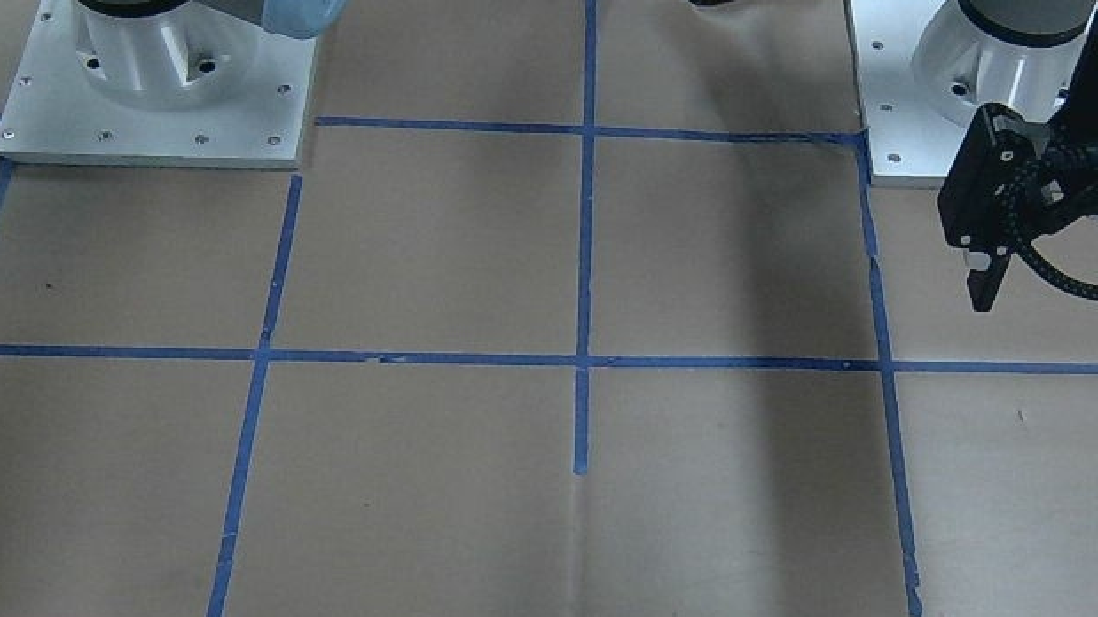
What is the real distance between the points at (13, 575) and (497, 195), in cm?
47.1
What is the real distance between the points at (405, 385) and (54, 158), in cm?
38.3
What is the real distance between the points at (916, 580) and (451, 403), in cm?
37.3
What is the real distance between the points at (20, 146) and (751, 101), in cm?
62.5
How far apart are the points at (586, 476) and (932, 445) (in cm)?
26.5
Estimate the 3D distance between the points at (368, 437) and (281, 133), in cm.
30.7
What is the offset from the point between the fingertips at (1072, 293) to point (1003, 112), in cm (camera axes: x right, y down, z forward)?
-5.6, -6.3, -8.5
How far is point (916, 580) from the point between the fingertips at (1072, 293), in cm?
33.7
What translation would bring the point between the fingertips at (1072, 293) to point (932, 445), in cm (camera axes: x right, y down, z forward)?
0.4, 6.9, 34.9
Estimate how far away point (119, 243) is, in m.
1.001
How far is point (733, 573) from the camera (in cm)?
88.3
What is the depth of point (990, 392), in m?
0.973
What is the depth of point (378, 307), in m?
0.988
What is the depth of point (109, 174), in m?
1.041
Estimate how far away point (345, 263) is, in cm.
100.2
